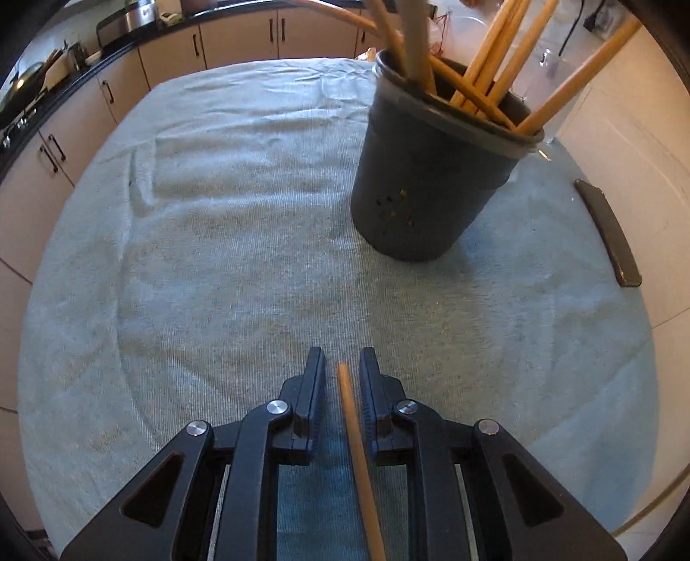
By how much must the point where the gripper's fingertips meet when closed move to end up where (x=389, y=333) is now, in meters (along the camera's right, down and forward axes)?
(0.025, -0.010, 0.007)

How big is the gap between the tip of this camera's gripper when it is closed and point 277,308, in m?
0.042

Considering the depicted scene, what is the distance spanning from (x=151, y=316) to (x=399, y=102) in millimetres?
164

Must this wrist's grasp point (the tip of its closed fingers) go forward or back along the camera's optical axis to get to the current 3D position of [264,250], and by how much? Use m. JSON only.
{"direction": "forward", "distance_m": 0.020}

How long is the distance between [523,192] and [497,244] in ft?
0.318

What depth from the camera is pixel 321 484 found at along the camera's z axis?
102 mm

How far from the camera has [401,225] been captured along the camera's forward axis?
0.130 m

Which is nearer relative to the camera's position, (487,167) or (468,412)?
(487,167)

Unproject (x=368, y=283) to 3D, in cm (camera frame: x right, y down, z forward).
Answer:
(1.5, -0.3, 14.9)

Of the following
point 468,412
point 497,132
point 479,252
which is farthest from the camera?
point 479,252

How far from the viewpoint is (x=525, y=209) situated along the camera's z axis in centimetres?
19.7

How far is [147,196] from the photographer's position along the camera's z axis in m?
0.160

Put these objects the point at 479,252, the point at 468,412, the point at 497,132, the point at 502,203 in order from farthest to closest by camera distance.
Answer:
the point at 502,203 → the point at 479,252 → the point at 468,412 → the point at 497,132

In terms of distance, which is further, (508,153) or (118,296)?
(118,296)

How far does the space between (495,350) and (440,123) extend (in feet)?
0.424

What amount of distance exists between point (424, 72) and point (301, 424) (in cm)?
12.1

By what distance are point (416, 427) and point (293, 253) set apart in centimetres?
11.5

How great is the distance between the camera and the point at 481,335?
14.2cm

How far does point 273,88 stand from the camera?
0.791 ft

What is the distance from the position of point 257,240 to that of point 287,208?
0.099 feet

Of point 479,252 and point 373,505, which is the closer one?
point 373,505

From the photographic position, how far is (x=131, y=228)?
0.484 feet

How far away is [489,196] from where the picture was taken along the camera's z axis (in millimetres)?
110

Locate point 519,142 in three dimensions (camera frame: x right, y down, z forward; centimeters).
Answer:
(6.5, -5.4, 7.1)

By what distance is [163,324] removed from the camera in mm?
125

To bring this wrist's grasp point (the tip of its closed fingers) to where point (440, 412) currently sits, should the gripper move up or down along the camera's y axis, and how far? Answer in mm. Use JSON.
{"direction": "down", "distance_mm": 31}

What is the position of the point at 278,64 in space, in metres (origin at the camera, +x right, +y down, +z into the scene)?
(-0.096, -0.332, 0.282)
